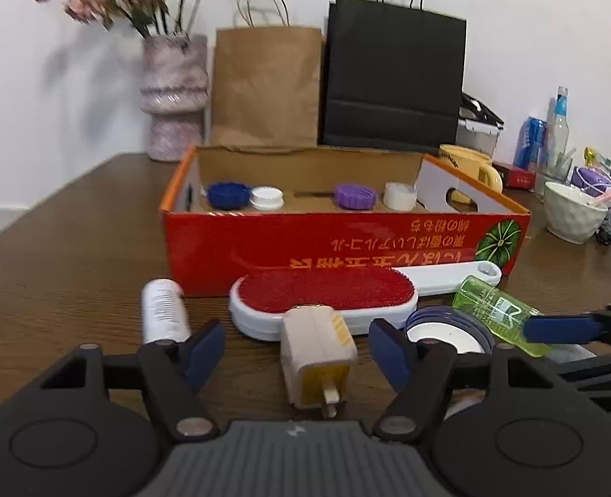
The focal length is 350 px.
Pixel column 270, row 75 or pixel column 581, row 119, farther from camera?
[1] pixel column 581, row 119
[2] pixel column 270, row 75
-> [1] pixel column 581, row 119
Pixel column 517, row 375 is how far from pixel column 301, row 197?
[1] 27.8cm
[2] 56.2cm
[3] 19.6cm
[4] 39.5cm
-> [4] 39.5cm
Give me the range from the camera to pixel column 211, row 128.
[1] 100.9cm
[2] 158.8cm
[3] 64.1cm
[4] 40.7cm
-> [3] 64.1cm
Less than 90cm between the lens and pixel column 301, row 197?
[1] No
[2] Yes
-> [2] Yes
